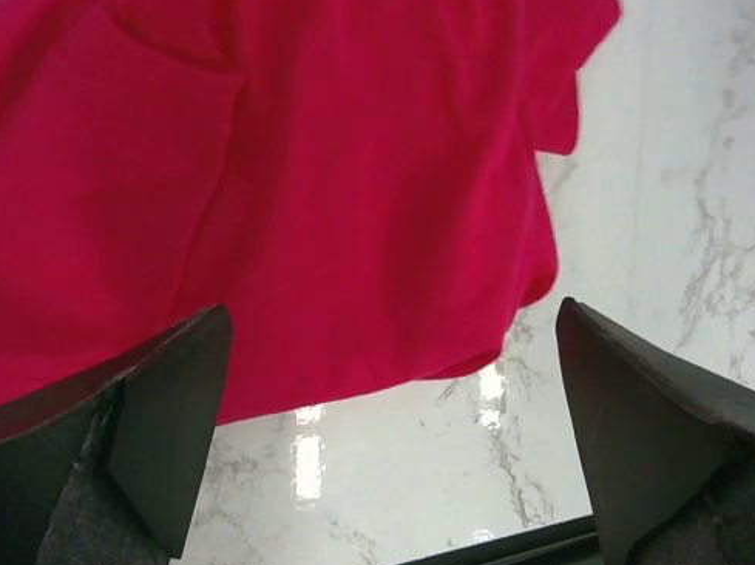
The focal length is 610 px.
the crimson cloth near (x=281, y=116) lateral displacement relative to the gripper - Left: 4.6 centimeters.
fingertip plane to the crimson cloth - 12.2 centimeters.
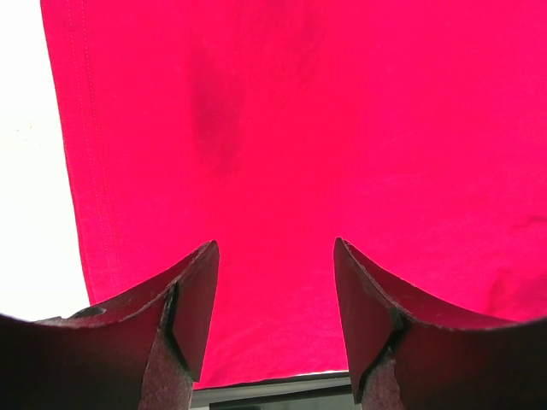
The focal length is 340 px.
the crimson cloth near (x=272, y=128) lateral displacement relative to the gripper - Left: 0.2 centimeters.
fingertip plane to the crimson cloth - 10.7 centimeters.
